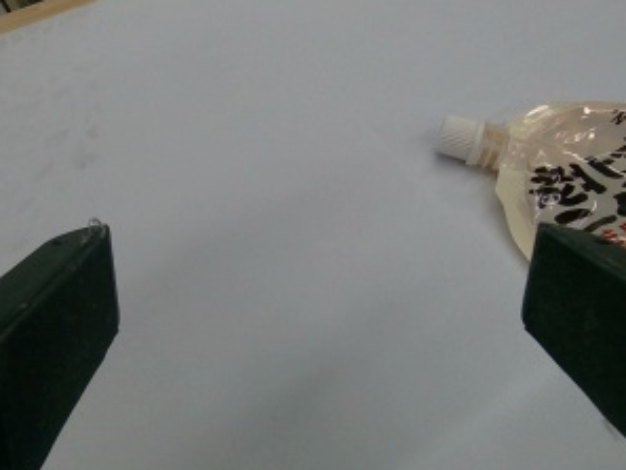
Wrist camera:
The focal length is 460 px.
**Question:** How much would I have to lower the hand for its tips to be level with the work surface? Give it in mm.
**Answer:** 62 mm.

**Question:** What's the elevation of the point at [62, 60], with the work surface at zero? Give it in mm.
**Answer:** 0 mm.

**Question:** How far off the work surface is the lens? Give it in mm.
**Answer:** 156 mm.

